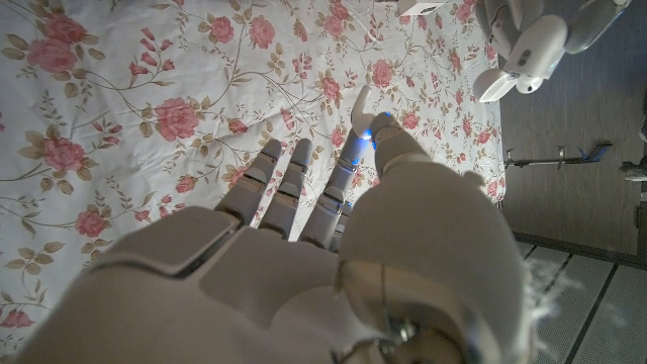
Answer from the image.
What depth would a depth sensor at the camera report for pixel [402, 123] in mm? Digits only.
779
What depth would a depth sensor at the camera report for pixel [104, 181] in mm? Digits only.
448
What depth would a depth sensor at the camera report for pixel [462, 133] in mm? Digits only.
927
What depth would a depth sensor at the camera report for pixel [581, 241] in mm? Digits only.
1543
